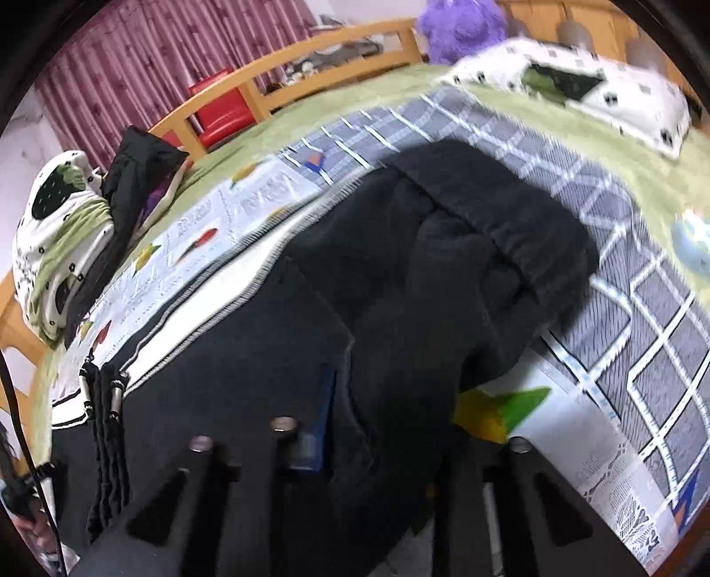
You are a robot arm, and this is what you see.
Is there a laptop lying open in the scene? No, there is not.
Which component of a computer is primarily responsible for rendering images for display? The graphics processing unit
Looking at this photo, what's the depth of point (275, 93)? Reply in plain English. I'd say 73.7 centimeters.
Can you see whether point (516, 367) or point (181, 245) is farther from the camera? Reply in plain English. It would be point (181, 245).
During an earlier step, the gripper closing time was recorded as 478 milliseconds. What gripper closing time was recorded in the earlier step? 478 milliseconds
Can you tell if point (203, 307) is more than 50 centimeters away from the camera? No
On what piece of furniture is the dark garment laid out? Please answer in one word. Bed
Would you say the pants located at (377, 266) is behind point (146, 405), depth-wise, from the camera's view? No
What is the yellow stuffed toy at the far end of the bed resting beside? The stuffed toy is purple rather than yellow, and it rests beside a white patterned pillow.
